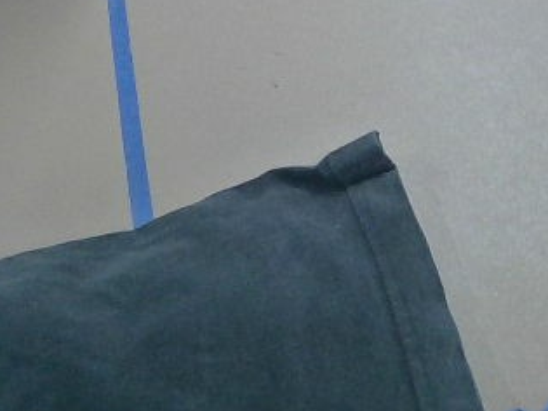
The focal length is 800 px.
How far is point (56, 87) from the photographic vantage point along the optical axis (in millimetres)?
424

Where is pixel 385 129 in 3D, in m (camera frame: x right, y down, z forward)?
(0.051, -0.035, 0.367)

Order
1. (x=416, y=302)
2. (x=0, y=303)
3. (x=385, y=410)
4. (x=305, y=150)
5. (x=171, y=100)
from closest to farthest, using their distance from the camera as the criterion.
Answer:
(x=385, y=410)
(x=416, y=302)
(x=0, y=303)
(x=305, y=150)
(x=171, y=100)

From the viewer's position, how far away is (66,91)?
421mm

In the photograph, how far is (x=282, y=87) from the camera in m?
0.393

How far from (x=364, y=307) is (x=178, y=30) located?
0.195 meters

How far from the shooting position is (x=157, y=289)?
0.333 metres

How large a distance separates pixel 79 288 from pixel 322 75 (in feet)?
0.501

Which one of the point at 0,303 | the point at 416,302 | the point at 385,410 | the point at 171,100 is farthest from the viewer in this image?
the point at 171,100

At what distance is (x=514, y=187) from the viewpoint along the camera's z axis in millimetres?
337

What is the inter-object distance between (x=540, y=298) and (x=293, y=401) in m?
0.103

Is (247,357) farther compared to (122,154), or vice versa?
(122,154)

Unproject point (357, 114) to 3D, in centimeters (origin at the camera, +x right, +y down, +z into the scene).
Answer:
(3.9, -4.3, 37.5)

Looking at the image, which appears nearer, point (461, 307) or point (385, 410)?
point (385, 410)

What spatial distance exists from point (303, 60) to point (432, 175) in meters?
0.095

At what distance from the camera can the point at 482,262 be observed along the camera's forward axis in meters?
0.323

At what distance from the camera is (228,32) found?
0.420m

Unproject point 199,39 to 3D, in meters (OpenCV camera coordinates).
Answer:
(-0.039, -0.087, 0.422)

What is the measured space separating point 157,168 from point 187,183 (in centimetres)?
1.8

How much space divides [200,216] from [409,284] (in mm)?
96

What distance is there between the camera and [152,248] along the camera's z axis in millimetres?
347

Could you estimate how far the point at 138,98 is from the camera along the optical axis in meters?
0.408
